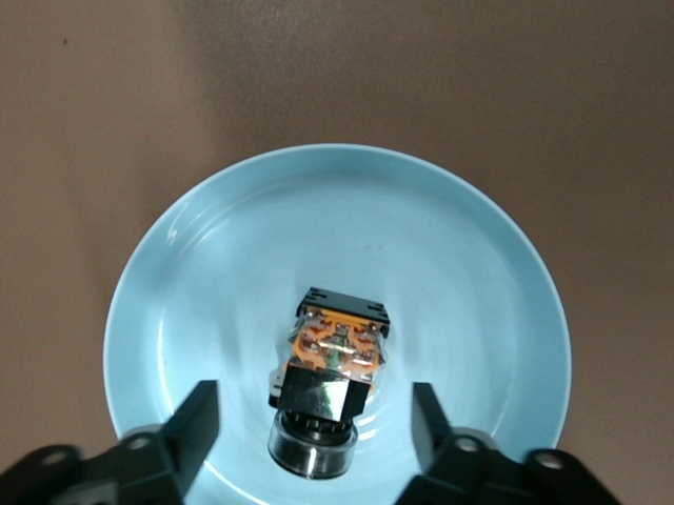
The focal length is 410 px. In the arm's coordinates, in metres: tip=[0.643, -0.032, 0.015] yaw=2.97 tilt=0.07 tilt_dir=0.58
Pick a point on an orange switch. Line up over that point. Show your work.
Orange switch: at (335, 358)
Spot straight below the gripper: (314, 411)
Offset right in the image ≈ 0.010 m
Offset up in the image ≈ 0.027 m
Image right, in the arm's axes = (cos(yaw), sin(yaw)) = (cos(2.97), sin(2.97)) = (-0.985, 0.171)
Image up, in the arm's axes = (-sin(yaw), cos(yaw)) = (-0.171, -0.985)
Move = offset right × image right + offset up × image up = 0.010 × (-0.985, 0.171) + 0.027 × (-0.171, -0.985) = (-0.014, -0.025) m
New position = tip + move = (0.643, -0.032) + (-0.014, -0.025) = (0.629, -0.057) m
Distance to move = √((-0.014)² + (-0.025)²) = 0.029 m
Lined up already (within 0.02 m)? 0.029 ≥ 0.02, so no
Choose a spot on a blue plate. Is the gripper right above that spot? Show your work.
Blue plate: at (337, 210)
Spot straight below the gripper: (314, 411)
Offset right in the image ≈ 0.010 m
Offset up in the image ≈ 0.080 m
Image right, in the arm's axes = (cos(yaw), sin(yaw)) = (cos(2.97), sin(2.97)) = (-0.985, 0.171)
Image up, in the arm's axes = (-sin(yaw), cos(yaw)) = (-0.171, -0.985)
Move = offset right × image right + offset up × image up = 0.010 × (-0.985, 0.171) + 0.080 × (-0.171, -0.985) = (-0.024, -0.077) m
New position = tip + move = (0.643, -0.032) + (-0.024, -0.077) = (0.619, -0.109) m
Distance to move = √((-0.024)² + (-0.077)²) = 0.081 m
Lined up (within 0.02 m)? 0.081 ≥ 0.02, so no
